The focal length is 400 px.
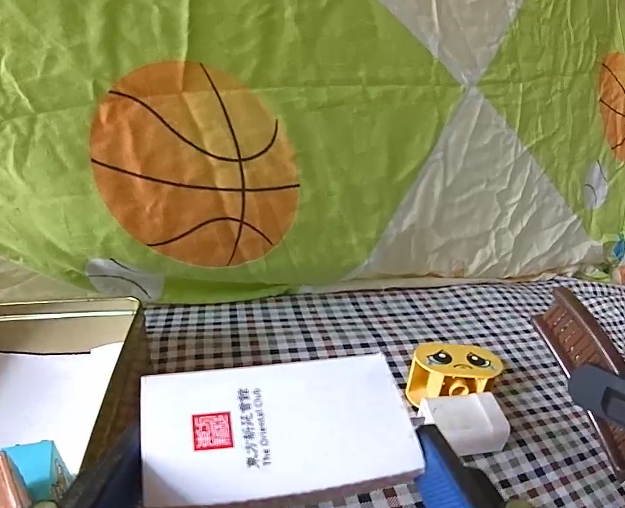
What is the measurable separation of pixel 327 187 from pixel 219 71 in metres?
0.124

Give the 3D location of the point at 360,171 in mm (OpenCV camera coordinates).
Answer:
(40, -69, 322)

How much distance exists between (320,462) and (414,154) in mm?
293

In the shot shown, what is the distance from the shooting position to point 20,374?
22.4 centimetres

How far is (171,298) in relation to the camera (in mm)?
333

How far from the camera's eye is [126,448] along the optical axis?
86 millimetres

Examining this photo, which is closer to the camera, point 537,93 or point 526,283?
point 537,93

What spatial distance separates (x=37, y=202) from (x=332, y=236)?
0.239 m

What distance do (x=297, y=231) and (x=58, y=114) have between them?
20.7cm

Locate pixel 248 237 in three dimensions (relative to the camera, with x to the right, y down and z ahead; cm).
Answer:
(-4.9, -1.4, 30.7)

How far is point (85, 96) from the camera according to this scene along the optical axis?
230 mm

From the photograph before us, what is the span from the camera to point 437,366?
232mm

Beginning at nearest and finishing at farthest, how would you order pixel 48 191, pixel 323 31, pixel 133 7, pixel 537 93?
1. pixel 133 7
2. pixel 48 191
3. pixel 323 31
4. pixel 537 93

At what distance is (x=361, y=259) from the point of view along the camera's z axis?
0.354 metres

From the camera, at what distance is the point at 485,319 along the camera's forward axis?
353 mm

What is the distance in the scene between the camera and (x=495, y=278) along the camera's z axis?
0.423 metres

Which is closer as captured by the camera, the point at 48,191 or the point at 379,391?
the point at 379,391

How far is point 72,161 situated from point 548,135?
1.509 ft

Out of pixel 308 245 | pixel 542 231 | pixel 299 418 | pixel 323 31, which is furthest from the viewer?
pixel 542 231

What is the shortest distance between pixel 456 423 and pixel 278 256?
0.191 m

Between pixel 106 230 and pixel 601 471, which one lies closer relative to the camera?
pixel 601 471

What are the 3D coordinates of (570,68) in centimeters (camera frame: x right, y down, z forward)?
(30.5, -23.5, 36.1)

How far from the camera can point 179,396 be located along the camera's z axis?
101 millimetres
